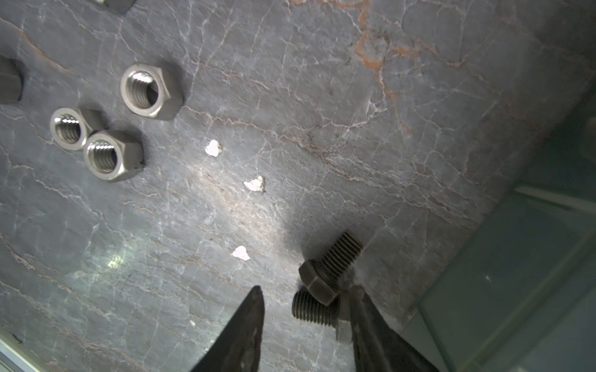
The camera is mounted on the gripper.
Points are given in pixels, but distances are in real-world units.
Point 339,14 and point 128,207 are 156 mm apart.
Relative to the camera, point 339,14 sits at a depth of 101 mm.
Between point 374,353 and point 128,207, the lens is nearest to point 374,353.
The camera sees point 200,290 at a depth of 133 mm.
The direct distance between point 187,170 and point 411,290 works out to 144 mm.
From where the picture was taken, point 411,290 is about 120 mm away.
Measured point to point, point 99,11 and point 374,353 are 189 mm apart.
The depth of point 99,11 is 111 mm.
